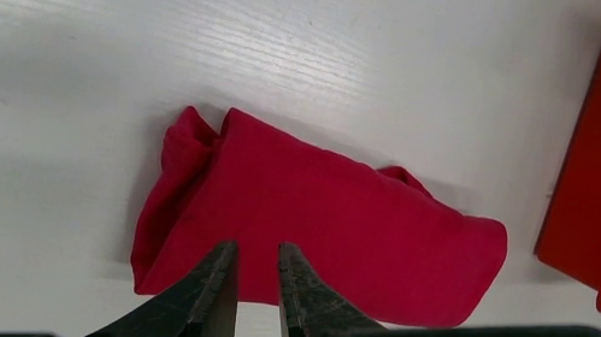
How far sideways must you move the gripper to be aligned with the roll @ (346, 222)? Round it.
Probably 4 centimeters right.
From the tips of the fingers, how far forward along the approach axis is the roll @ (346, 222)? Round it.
Close to 7 centimeters.
